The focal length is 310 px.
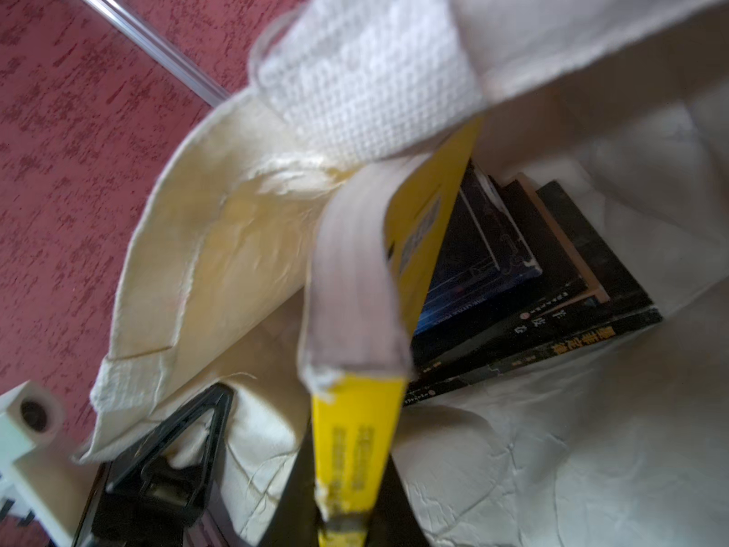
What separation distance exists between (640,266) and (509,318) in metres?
0.105

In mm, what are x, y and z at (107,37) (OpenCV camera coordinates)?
(-516, -442, 557)

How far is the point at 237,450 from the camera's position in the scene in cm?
20.8

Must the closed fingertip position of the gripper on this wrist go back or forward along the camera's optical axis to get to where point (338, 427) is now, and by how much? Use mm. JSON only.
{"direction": "back", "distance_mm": 45}

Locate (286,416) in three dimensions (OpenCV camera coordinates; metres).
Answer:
(-0.055, 0.094, 0.212)

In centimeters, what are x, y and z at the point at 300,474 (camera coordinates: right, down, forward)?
(-1.5, 4.4, 7.1)

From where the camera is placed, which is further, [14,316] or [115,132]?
[115,132]

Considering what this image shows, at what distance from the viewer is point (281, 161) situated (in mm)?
75

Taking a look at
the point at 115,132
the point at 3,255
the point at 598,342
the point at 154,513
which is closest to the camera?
the point at 154,513

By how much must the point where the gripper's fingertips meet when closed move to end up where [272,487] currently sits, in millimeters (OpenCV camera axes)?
(-52, 81, 102)

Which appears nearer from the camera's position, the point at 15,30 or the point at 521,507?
the point at 521,507

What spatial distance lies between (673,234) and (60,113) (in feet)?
2.811

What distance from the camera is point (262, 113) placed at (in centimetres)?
6.5

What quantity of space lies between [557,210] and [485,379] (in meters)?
0.155

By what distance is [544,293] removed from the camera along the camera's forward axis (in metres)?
0.234

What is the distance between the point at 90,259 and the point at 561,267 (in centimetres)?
70.8

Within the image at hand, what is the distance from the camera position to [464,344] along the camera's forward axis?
0.258 meters

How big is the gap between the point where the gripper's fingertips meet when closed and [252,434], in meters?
0.145

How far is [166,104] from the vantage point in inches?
24.56

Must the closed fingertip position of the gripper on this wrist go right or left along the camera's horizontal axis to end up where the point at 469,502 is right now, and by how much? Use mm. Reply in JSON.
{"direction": "right", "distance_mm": 83}

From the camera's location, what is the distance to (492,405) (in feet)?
0.898

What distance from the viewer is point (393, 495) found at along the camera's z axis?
68 millimetres

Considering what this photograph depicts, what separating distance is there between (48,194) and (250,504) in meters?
0.622

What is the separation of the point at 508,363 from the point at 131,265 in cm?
25.8

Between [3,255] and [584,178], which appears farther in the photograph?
[3,255]

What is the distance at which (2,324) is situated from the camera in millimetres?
438

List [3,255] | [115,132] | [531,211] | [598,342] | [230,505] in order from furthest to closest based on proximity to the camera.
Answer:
[115,132] → [3,255] → [531,211] → [598,342] → [230,505]
